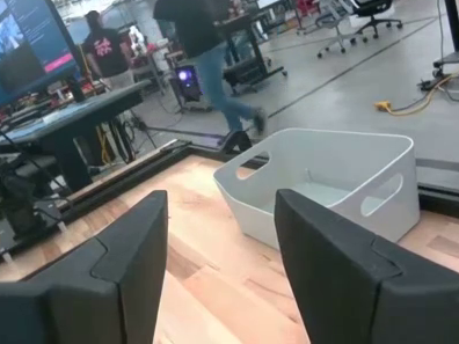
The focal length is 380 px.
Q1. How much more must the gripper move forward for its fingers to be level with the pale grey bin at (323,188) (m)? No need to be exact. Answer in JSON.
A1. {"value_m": 0.34}

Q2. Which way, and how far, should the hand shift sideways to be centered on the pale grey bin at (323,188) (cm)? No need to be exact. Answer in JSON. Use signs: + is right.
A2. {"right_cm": 17}

